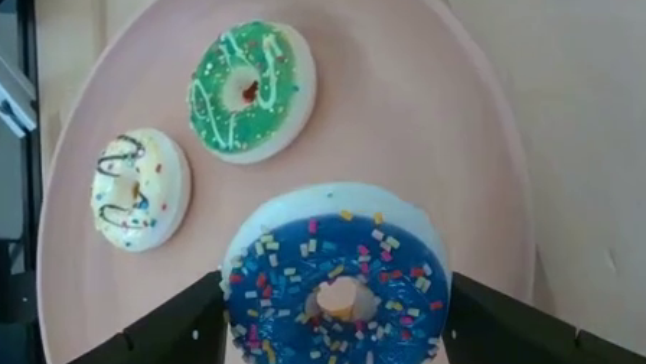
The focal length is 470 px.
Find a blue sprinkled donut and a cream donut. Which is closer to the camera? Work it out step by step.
Blue sprinkled donut: at (330, 357), depth ≈ 9.6 cm
Cream donut: at (140, 184), depth ≈ 17.7 cm
Compare the depths: 9.6 < 17.7
Answer: blue sprinkled donut
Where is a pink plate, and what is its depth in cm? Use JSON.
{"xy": [410, 133], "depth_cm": 13.1}
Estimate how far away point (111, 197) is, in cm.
18.7
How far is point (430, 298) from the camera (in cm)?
9.0
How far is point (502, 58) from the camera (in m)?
0.132
